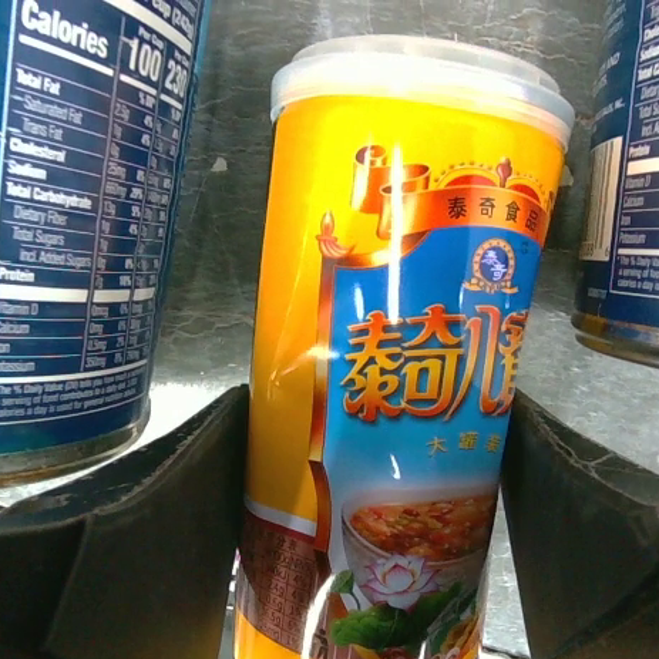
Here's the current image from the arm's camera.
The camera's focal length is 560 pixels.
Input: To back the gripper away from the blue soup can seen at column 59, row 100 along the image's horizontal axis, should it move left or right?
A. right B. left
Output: A.
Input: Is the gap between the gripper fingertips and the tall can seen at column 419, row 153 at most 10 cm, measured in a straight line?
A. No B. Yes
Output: B.
